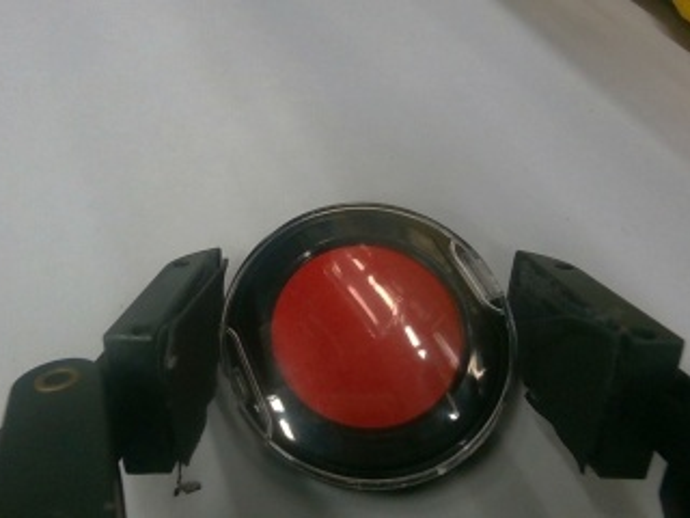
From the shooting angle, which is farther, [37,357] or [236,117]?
[236,117]

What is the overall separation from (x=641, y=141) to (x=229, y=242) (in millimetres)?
119

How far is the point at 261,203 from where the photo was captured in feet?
0.404

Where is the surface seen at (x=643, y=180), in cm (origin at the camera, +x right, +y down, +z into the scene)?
(8.0, -2.1, 13.0)

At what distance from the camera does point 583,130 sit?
13.9cm

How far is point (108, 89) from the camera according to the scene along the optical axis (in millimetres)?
142

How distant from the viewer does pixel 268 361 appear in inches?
3.30

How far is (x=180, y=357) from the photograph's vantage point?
69mm

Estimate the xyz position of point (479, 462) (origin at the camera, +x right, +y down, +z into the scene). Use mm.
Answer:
(27, 41, 95)

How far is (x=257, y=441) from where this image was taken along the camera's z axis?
0.089 metres

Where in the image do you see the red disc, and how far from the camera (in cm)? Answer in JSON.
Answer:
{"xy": [369, 333], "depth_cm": 8.5}

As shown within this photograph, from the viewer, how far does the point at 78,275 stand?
11.1 cm

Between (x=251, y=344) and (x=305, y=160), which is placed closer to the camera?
(x=251, y=344)

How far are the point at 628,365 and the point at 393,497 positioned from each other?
46 mm

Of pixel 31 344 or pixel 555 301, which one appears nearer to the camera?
pixel 555 301

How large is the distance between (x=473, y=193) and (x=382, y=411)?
7.0 cm

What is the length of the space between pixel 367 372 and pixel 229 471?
37 millimetres

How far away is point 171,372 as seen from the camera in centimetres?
6.5
